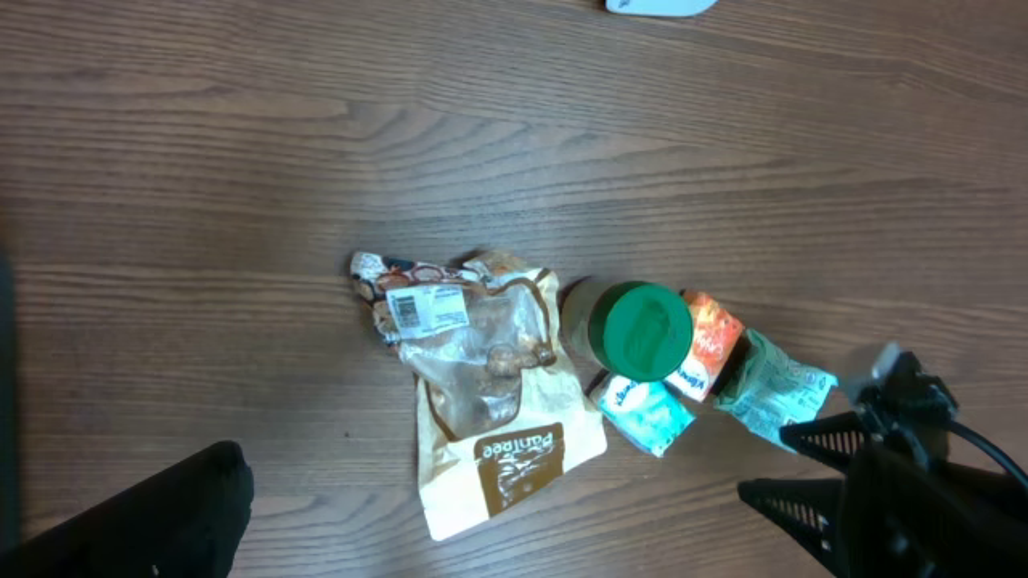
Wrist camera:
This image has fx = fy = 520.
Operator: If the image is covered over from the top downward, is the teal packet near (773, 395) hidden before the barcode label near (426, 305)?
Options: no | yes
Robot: no
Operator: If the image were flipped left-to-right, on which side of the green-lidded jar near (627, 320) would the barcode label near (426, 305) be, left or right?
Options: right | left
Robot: right
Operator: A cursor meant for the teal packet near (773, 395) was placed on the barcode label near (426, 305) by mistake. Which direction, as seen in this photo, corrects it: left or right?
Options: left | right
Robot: right
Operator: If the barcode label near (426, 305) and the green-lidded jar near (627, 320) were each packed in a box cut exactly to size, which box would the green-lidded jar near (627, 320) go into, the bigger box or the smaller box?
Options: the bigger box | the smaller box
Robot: the bigger box
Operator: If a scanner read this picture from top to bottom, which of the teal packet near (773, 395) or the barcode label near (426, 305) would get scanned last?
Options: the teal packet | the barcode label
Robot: the teal packet
